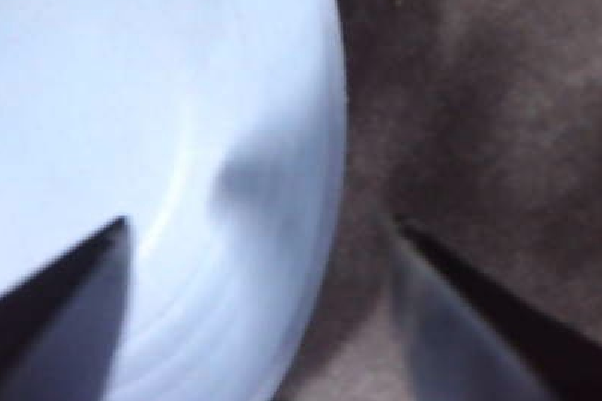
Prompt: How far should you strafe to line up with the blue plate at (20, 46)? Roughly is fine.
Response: left: 6 cm

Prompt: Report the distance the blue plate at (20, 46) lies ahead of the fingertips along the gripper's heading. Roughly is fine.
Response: 4 cm

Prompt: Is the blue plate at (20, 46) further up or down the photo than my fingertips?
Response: up

